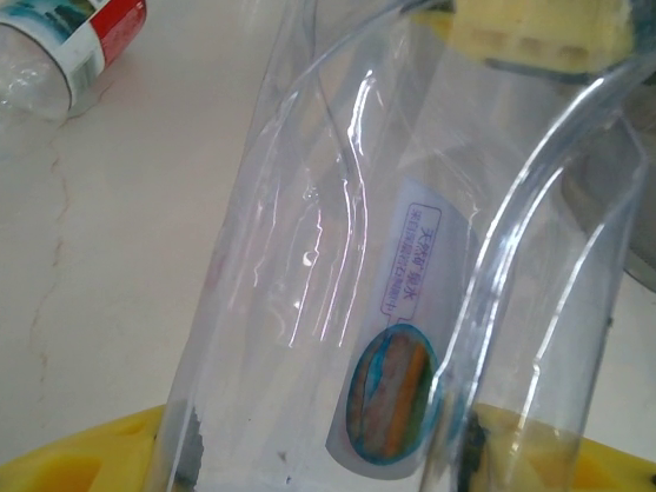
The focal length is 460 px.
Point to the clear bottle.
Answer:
(383, 330)

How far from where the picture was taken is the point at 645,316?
0.379 metres

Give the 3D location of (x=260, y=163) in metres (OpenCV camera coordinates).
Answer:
(-0.047, -0.058, 0.324)

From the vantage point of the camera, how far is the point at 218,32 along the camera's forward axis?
387 millimetres

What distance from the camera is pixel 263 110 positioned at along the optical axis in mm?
356

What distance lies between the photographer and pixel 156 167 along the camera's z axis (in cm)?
29.3

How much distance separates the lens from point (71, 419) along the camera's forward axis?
204mm

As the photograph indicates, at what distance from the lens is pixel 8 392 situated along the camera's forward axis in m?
0.201

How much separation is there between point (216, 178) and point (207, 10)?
186mm

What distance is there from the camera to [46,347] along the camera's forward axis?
0.216 m

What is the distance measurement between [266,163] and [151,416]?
10.08 inches

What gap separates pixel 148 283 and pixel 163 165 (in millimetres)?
85

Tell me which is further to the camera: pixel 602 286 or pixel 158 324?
pixel 602 286

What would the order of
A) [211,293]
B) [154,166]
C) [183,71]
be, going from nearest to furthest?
[211,293]
[154,166]
[183,71]

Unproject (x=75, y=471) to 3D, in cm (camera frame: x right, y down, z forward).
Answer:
(-4.0, 3.5, 7.0)

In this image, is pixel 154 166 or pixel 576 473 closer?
pixel 576 473

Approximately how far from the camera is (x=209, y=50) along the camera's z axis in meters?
0.370

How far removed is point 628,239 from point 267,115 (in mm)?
314
